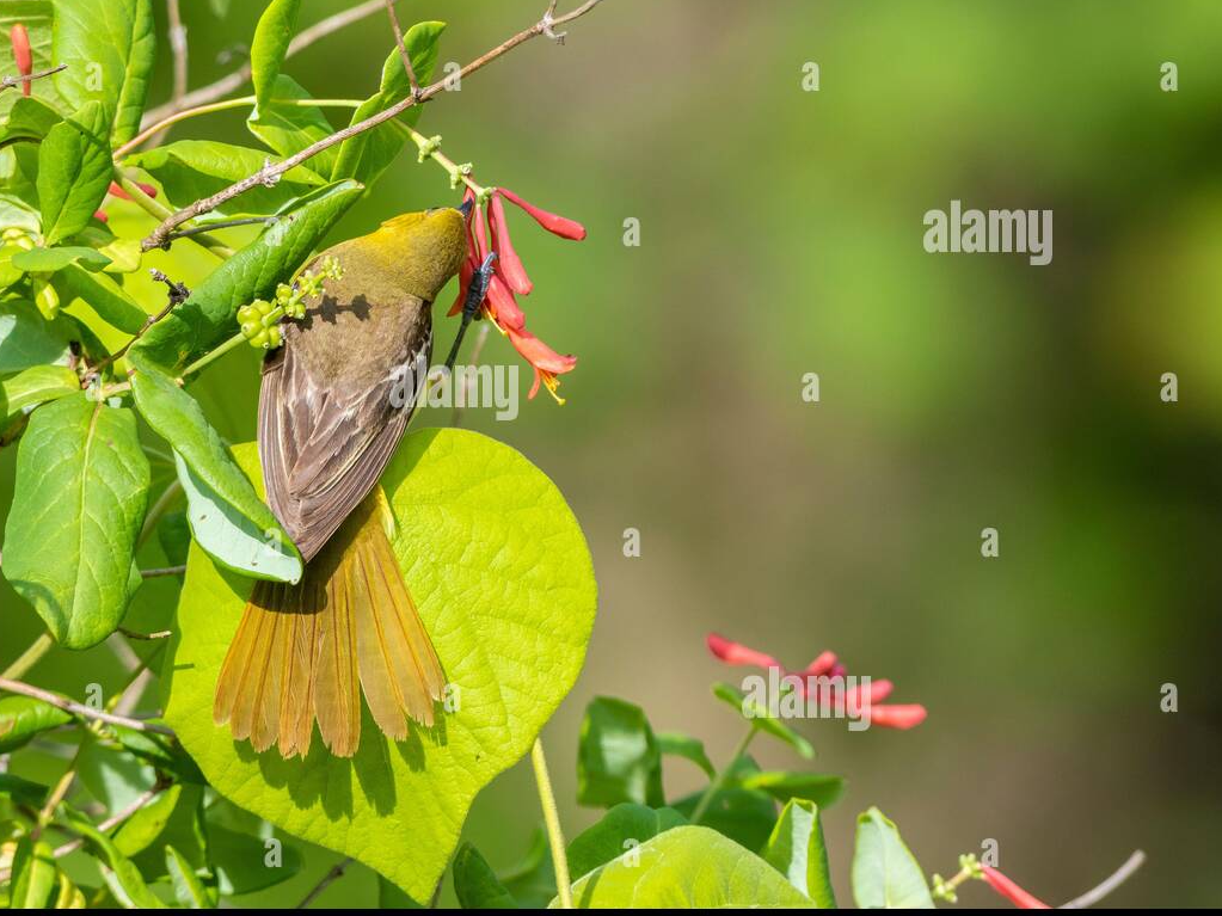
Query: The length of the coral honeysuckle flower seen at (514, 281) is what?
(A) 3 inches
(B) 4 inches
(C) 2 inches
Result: A
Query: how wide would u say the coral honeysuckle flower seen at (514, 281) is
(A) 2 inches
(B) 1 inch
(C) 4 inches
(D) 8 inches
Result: A
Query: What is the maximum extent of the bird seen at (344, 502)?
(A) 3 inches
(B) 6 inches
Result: B
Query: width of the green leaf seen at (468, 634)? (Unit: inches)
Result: 5 inches
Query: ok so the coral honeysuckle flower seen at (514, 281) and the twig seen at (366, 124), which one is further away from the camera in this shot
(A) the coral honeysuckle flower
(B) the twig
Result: A
